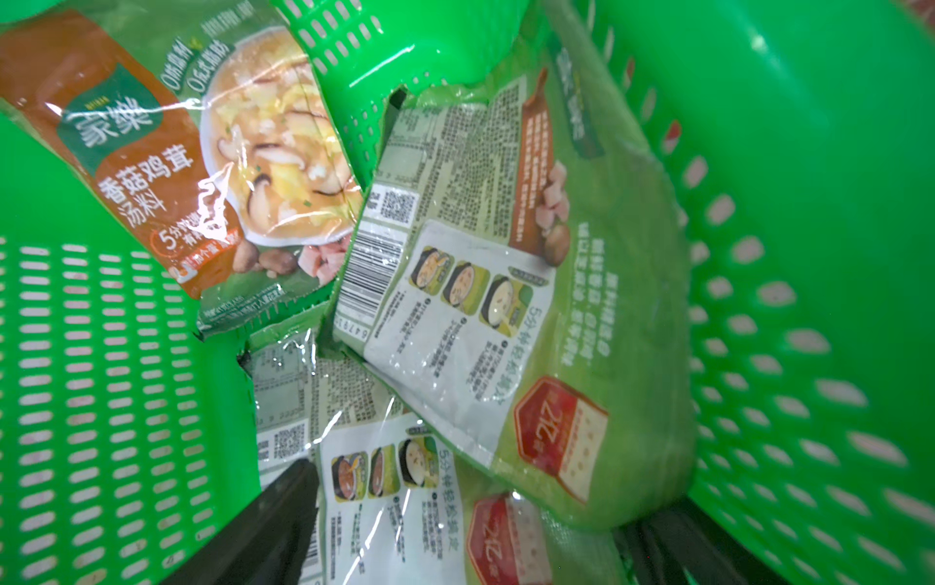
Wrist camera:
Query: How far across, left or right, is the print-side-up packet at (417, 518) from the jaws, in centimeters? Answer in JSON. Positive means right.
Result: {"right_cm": -1.7}
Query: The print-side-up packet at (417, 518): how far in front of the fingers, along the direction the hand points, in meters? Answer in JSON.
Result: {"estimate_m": 0.008}
